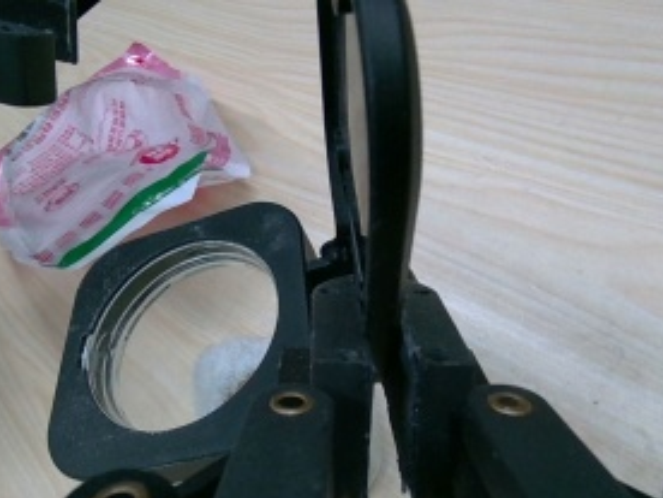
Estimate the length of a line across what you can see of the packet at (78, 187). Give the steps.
True size ≈ 12.7 cm
Edge pixels: (1, 242), (208, 97)
Apparent size = sqrt((208 - 1)^2 + (242 - 97)^2) = 253 px
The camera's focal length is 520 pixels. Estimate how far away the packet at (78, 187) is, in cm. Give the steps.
Depth = focal length * true size / apparent size = 520 * 12.7 / 253 = 26.1 cm
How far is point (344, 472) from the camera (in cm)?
7.2
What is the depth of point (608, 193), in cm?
21.5
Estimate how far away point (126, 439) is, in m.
0.105
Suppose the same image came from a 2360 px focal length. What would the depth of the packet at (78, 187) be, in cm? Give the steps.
Depth = focal length * true size / apparent size = 2360 * 12.7 / 253 = 118.5 cm
